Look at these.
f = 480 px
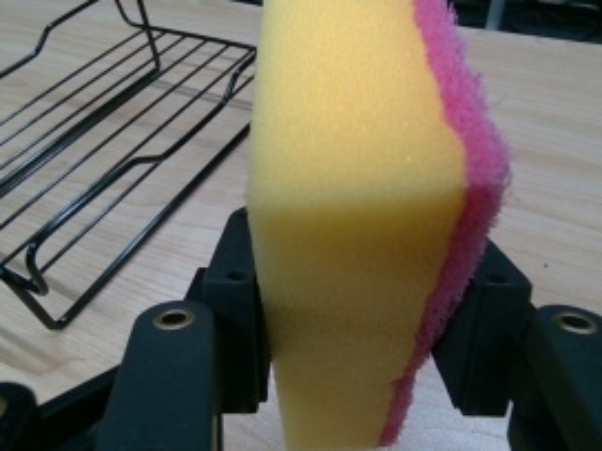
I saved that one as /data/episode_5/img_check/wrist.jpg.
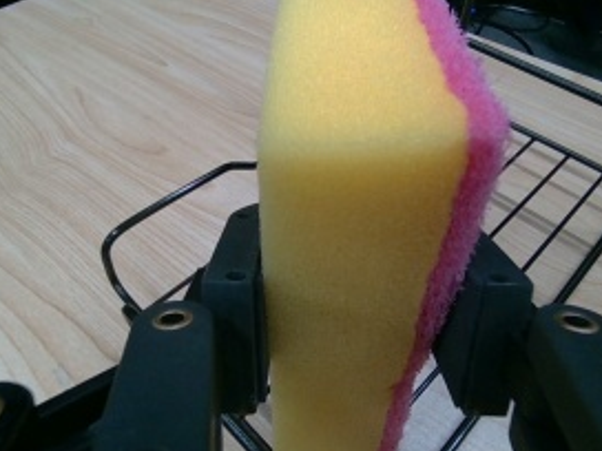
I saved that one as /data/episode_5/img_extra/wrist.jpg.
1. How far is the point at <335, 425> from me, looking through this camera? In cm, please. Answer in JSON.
{"estimate_cm": 9.3}
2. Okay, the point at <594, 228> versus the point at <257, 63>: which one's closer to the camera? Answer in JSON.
{"estimate": "point at <594, 228>"}
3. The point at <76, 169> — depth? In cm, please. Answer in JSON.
{"estimate_cm": 27.7}
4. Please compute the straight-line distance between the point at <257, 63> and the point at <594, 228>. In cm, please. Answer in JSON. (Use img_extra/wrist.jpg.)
{"estimate_cm": 23.9}
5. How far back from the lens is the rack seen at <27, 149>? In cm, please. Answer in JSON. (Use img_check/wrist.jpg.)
{"estimate_cm": 30.7}
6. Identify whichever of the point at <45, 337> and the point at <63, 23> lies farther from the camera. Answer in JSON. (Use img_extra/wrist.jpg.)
{"estimate": "point at <63, 23>"}
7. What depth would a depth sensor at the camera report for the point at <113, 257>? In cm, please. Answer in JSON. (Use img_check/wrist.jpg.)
{"estimate_cm": 23.7}
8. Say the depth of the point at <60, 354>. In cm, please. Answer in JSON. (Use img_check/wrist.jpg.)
{"estimate_cm": 20.4}
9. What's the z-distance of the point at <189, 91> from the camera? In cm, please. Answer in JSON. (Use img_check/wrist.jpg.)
{"estimate_cm": 33.7}
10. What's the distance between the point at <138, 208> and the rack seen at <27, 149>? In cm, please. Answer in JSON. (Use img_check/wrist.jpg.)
{"estimate_cm": 10.7}
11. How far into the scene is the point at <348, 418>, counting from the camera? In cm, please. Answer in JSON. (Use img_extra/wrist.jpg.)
{"estimate_cm": 9.1}
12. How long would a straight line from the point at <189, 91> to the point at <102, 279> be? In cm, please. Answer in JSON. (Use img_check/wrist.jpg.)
{"estimate_cm": 16.3}
